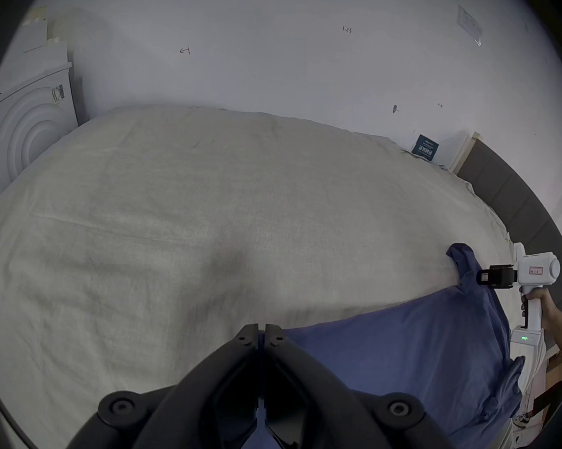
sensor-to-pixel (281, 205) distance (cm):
31.8
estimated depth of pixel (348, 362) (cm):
16.4
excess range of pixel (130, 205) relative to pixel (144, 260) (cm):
5.1
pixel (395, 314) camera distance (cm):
21.8
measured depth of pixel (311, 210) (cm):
32.5
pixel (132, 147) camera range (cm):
37.5
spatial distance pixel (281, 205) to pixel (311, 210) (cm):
5.1
